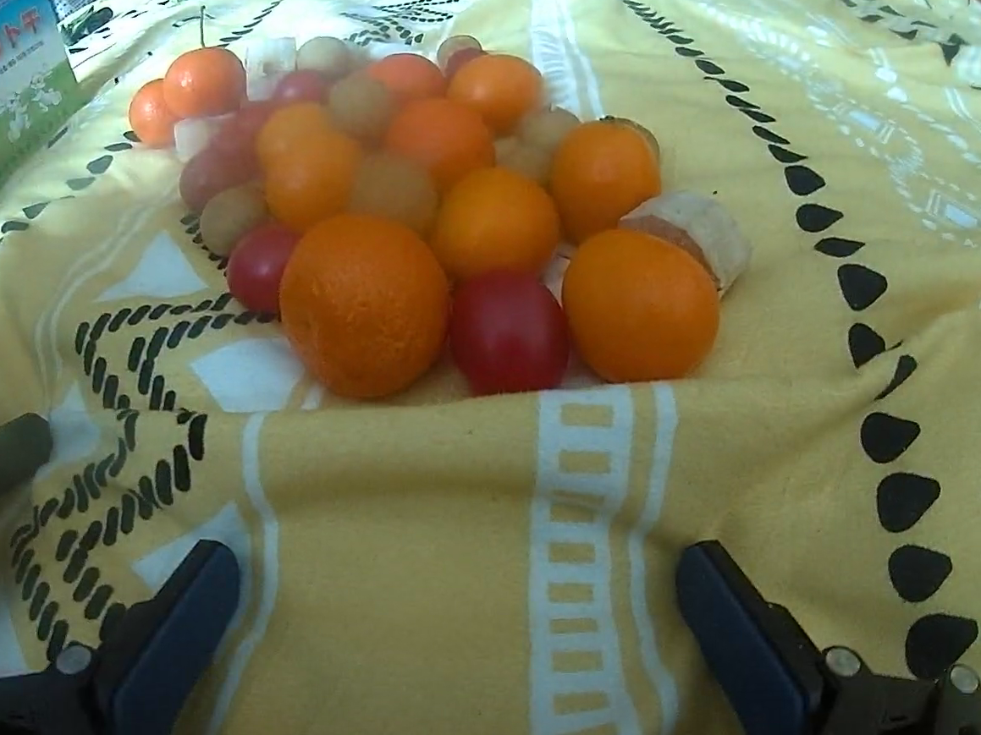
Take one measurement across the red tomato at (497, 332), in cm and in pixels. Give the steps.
Physical span ≈ 2.7 cm
Edge pixels: (448, 337), (567, 326)
Span in pixels = √((567 - 448)² + (337 - 326)²) = 120 px
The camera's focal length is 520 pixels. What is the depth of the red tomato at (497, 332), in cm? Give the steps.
Depth = focal length × physical span / span in pixels = 520 × 2.7 / 120 = 11.7 cm
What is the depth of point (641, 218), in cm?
12.0
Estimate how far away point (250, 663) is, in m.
0.085
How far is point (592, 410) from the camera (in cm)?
9.6
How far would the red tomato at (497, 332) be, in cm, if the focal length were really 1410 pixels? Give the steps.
Depth = focal length × physical span / span in pixels = 1410 × 2.7 / 120 = 31.7 cm
